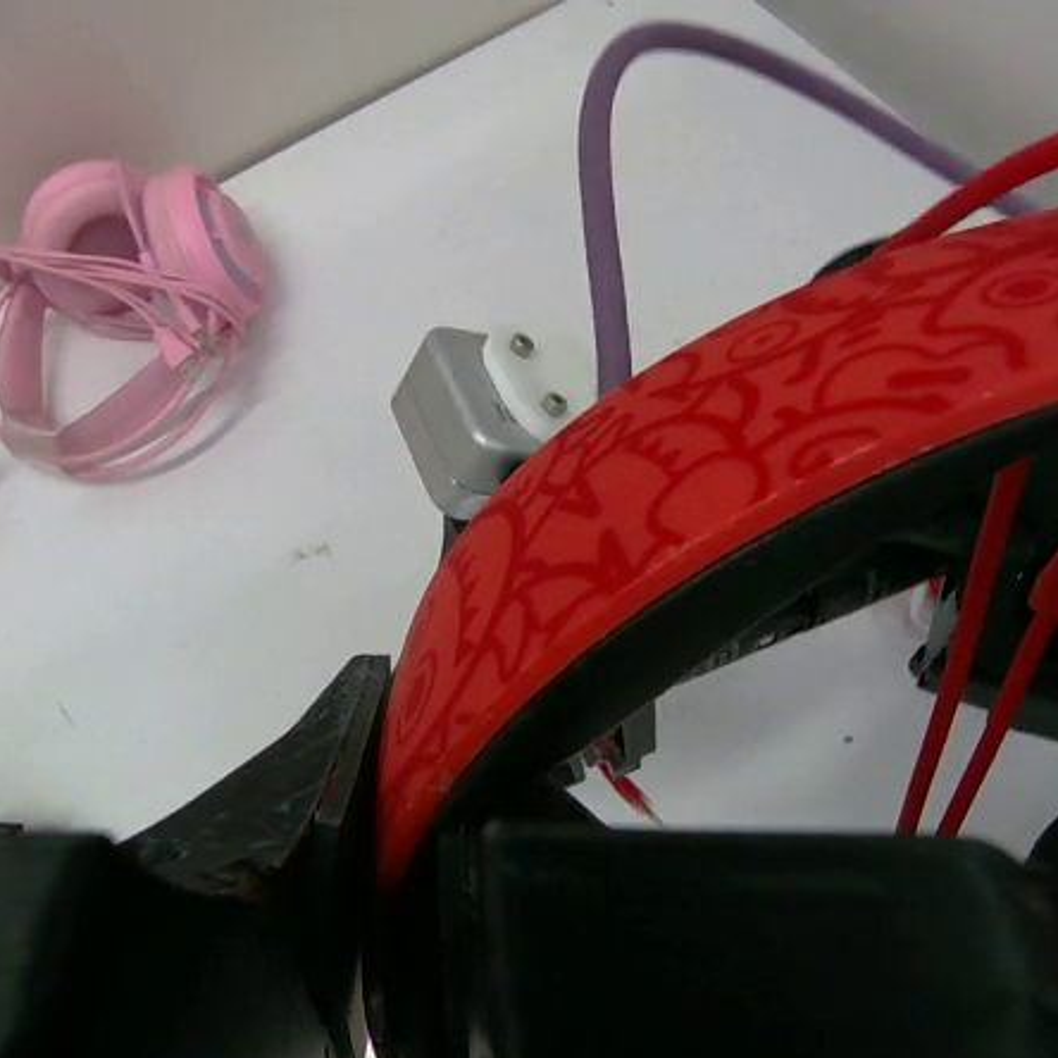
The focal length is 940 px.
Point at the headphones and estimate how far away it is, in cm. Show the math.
Position in the image: (137, 256)
Edge pixels: (28, 461), (186, 168)
Apparent span = sqrt((186 - 28)^2 + (461 - 168)^2) = 333 px
Real span: about 21.1 cm
Distance from the camera = focal length * real span / apparent span = 940 * 21.1 / 333 = 59.6 cm
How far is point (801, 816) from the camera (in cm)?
50.9
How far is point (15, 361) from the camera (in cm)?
62.1
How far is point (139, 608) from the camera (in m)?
0.582
